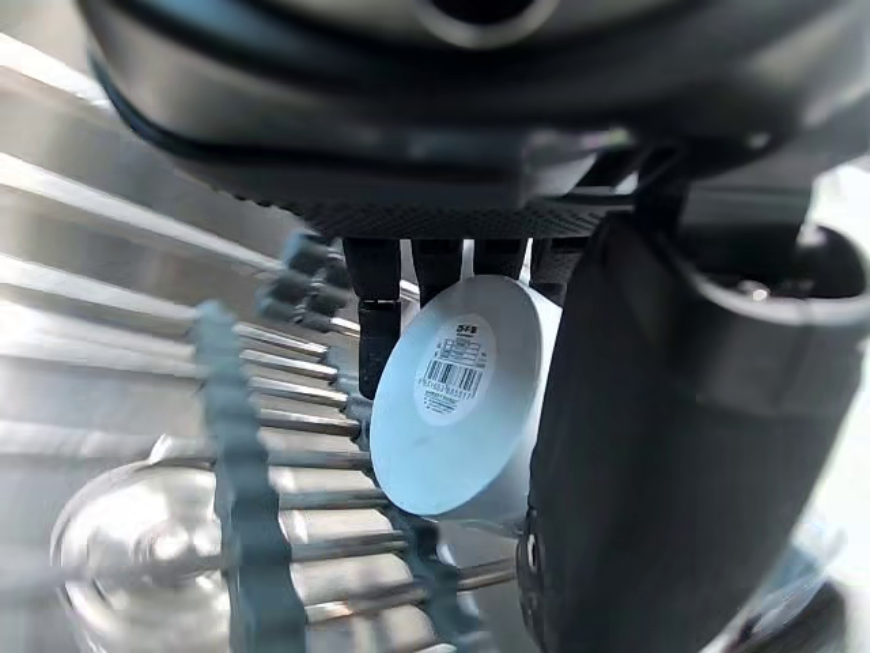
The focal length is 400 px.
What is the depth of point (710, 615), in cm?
5.5
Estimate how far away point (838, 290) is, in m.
0.044
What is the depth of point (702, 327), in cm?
4.1
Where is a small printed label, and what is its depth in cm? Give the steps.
Position in the image: (457, 366)
Endpoints: (431, 424), (480, 317)
Span in pixels = √((480 - 431)² + (424 - 317)²) = 118 px
Real span ≈ 3.1 cm
Depth = focal length × real span / span in pixels = 400 × 3.1 / 118 = 10.5 cm
